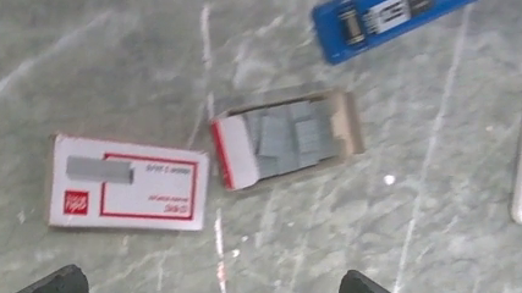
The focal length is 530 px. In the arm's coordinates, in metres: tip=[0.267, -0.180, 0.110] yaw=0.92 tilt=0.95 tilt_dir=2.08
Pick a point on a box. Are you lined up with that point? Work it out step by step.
Box: at (120, 184)
Spot straight below the gripper: (107, 243)
Offset right in the image ≈ 0.001 m
Offset up in the image ≈ 0.027 m
Image right, in the arm's axes = (cos(yaw), sin(yaw)) = (cos(0.92), sin(0.92)) = (0.606, 0.796)
Image up, in the arm's axes = (-sin(yaw), cos(yaw)) = (-0.796, 0.606)
Move = offset right × image right + offset up × image up = 0.001 × (0.606, 0.796) + 0.027 × (-0.796, 0.606) = (-0.021, 0.017) m
New position = tip + move = (0.267, -0.180) + (-0.021, 0.017) = (0.246, -0.163) m
Length of the move = √((-0.021)² + 0.017²) = 0.027 m
Lined up (within 0.02 m)? 0.027 ≥ 0.02, so no
